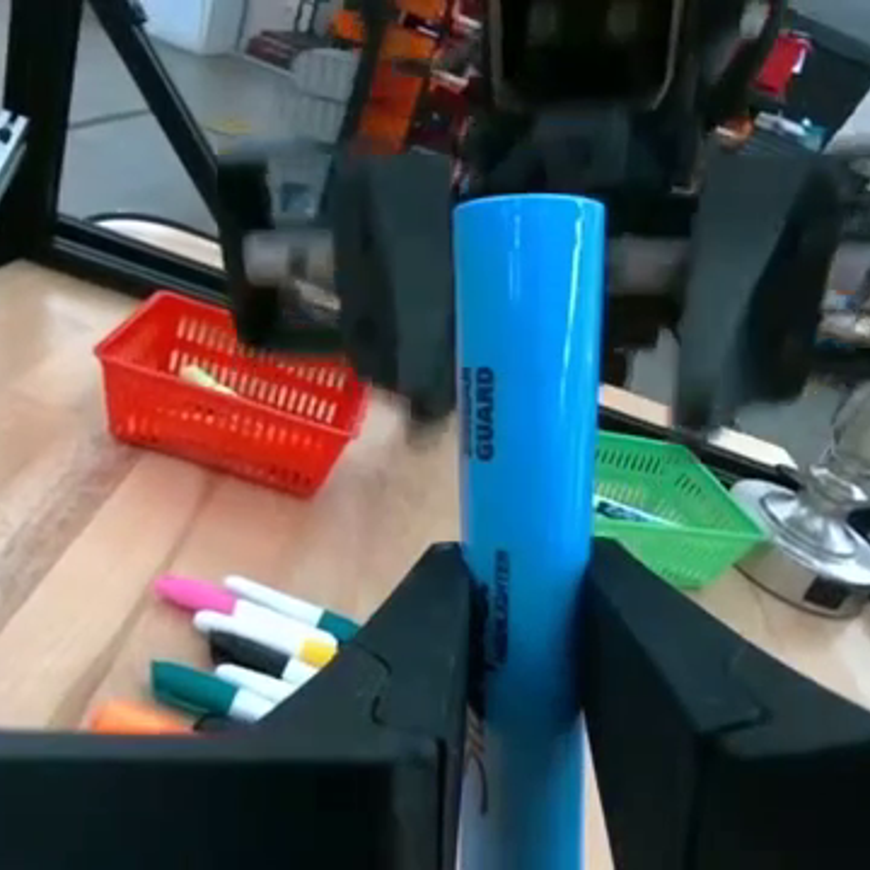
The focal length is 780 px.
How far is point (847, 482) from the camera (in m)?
0.566
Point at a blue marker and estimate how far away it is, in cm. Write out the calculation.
Pixel: (525, 436)
Endpoints: (462, 531), (590, 531)
Apparent size = 590 - 462 = 128 px
Physical size: about 1.5 cm
Depth = focal length * physical size / apparent size = 780 * 1.5 / 128 = 9.1 cm
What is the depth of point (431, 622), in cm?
7.9
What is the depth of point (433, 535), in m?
0.481
